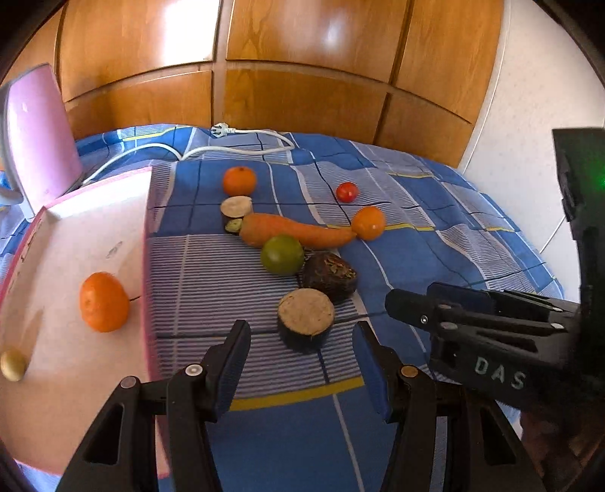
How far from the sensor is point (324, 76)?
365mm

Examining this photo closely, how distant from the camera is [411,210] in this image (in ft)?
0.981

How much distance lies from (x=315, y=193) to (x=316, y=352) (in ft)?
0.672

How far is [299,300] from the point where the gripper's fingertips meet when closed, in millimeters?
17

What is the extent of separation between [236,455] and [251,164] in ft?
1.056

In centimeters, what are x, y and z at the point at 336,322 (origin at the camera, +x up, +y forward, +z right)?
(-4.2, 16.1, 2.6)

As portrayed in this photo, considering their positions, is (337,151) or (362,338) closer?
(362,338)

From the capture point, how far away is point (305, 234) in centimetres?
19.6

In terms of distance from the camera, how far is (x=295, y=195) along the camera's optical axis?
27.6 centimetres

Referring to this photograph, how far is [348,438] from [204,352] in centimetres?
10.1

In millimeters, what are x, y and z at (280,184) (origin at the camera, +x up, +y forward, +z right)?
(102, 285, -27)

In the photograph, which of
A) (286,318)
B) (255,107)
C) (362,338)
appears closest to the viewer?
(362,338)

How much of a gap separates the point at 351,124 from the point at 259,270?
0.458 m

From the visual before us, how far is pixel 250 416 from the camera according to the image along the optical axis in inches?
4.22

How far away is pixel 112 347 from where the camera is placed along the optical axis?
0.110 meters

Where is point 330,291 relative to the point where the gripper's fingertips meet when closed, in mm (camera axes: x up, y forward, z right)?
(15, 32, 21)

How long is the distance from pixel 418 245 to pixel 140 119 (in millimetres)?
541

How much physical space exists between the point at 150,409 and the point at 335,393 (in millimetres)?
102

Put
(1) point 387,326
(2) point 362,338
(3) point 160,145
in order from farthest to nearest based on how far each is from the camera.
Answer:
(3) point 160,145 → (1) point 387,326 → (2) point 362,338

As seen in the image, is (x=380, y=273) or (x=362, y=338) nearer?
(x=362, y=338)

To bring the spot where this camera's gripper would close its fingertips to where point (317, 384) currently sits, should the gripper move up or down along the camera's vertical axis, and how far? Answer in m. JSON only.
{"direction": "down", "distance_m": 0.038}

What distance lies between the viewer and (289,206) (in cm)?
25.7

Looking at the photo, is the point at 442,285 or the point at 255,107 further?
the point at 255,107

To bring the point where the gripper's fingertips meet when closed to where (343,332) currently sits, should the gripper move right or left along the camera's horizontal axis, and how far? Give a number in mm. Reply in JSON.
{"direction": "right", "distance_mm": 30}

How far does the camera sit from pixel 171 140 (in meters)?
0.343

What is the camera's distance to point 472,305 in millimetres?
126

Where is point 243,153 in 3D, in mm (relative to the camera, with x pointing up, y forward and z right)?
(152, 287, -79)
